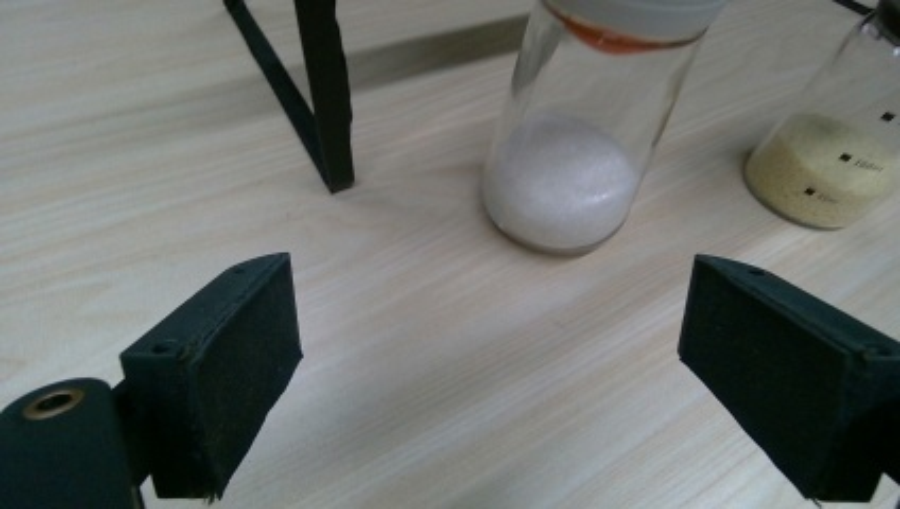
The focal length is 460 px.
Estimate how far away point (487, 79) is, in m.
0.287
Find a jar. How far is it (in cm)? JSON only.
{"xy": [608, 51], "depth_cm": 13.5}
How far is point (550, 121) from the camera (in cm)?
16.1
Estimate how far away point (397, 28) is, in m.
0.315
